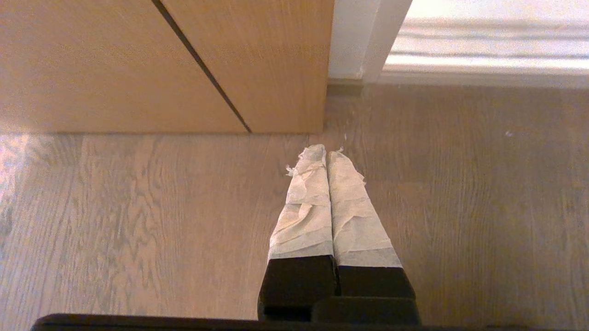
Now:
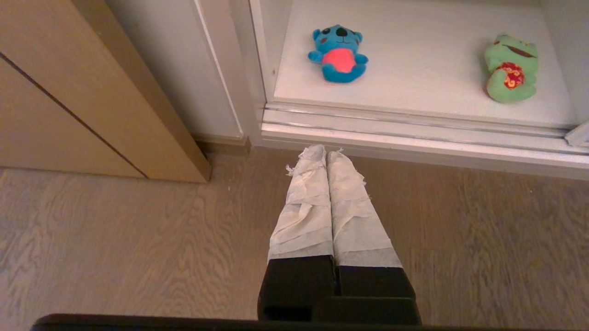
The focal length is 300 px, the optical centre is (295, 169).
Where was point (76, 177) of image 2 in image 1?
[165, 137]
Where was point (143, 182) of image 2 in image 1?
[245, 137]
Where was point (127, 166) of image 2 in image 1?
[236, 122]
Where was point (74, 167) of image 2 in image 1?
[167, 128]
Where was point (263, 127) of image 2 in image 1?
[388, 59]
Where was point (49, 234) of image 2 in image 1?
[156, 203]
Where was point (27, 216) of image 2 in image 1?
[126, 186]
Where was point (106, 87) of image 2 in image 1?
[287, 32]
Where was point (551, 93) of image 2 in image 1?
out of view
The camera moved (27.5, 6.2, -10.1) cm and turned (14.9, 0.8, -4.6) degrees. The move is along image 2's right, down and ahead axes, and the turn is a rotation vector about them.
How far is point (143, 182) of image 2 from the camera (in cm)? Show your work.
Same point in image 1: (245, 137)
Lens distortion: small
With the camera's turn undone = (245, 137) rotated by (-14.9, -0.8, 4.6) degrees = (240, 211)
Parallax in x = 240 - 143 = 97 px
Pixels from centre = 240 - 295 = -55 px
Depth = (focal length × move right - pixels from centre × move ahead) / parallax = (300 × 27.5 - (-55) × (-10.1)) / 97 = (8250 - 555.5) / 97 = 7694.5 / 97 = 79.3 cm
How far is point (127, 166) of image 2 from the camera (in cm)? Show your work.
Same point in image 1: (236, 122)
Lens distortion: small
With the camera's turn undone = (236, 122) rotated by (-14.9, -0.8, 4.6) degrees = (233, 196)
Parallax in x = 233 - 127 = 106 px
Pixels from centre = 233 - 295 = -62 px
Depth = (focal length × move right - pixels from centre × move ahead) / parallax = (300 × 27.5 - (-62) × (-10.1)) / 106 = (8250 - 626.2) / 106 = 7623.8 / 106 = 71.9 cm
